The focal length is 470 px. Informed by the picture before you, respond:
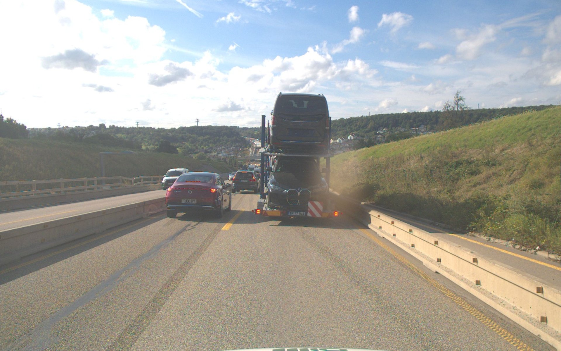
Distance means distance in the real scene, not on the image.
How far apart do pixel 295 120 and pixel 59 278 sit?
345 inches

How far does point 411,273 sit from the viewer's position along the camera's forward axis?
23.4ft

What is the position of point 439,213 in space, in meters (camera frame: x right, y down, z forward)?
(4.81, 1.23, 14.72)

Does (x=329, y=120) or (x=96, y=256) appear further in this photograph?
(x=329, y=120)

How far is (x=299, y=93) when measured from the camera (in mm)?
14102

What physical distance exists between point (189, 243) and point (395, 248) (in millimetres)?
4356

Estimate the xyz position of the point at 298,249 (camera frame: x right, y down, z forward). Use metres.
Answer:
(0.27, 1.48, 9.50)

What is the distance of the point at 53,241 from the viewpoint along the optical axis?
9.20 metres

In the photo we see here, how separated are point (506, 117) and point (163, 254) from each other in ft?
130

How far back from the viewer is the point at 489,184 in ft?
72.3

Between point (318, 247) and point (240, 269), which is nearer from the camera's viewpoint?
point (240, 269)

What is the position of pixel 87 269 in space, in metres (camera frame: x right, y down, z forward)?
(-3.06, 1.42, 7.30)

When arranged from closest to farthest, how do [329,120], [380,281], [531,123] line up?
[380,281], [329,120], [531,123]

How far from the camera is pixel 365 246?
32.8 feet

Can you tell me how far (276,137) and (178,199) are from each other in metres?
3.47

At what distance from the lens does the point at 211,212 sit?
47.9 feet

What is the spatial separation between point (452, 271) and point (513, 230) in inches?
162

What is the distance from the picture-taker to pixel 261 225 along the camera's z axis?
45.1 feet

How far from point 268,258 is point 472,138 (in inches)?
1388

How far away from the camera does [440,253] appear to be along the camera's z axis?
7625 mm

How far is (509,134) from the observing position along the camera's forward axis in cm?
3335

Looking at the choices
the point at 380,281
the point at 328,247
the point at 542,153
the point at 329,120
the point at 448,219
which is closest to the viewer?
the point at 380,281

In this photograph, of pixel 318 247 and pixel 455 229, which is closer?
pixel 318 247
